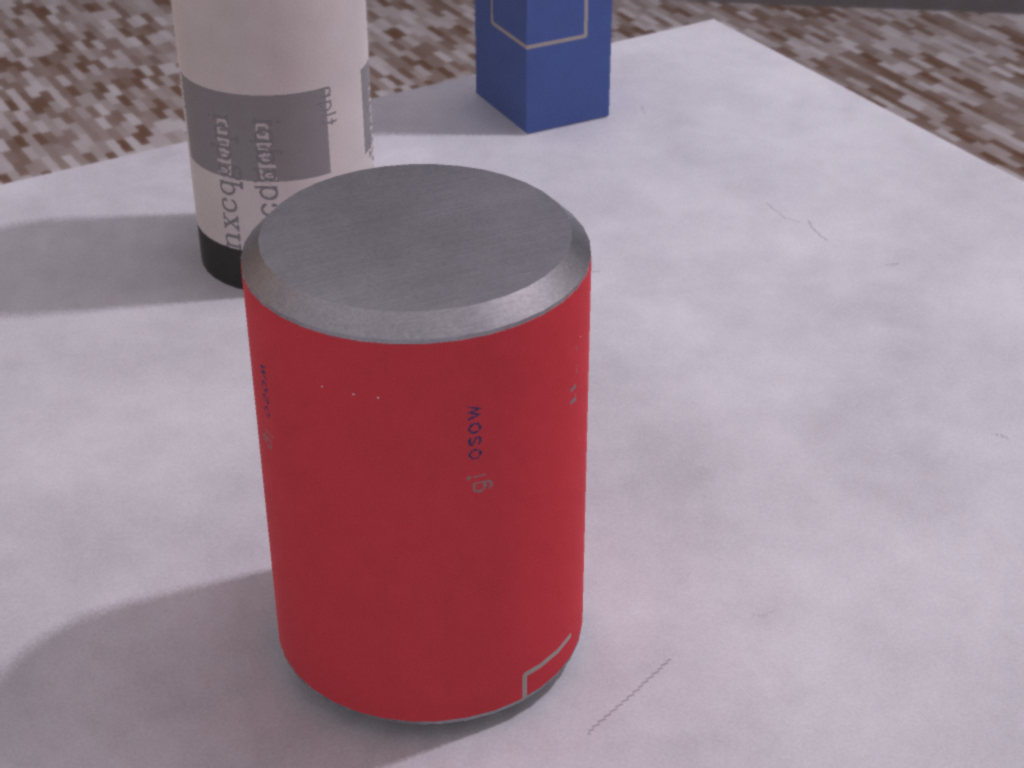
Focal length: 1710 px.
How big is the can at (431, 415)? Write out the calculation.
Real size ~ 12.6 cm
Opposite edges: (406, 164), (462, 720)
Size in the image = sqrt((462 - 406)**2 + (720 - 164)**2) = 559 px
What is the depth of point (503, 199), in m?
0.37
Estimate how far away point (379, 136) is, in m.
0.66
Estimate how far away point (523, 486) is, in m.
0.36
